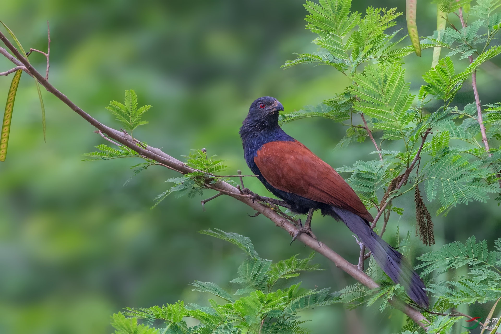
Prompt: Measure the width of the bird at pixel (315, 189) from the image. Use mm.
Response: 151 millimetres

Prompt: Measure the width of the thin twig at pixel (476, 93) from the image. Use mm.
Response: 6 millimetres

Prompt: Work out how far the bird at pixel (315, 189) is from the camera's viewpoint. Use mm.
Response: 961 millimetres

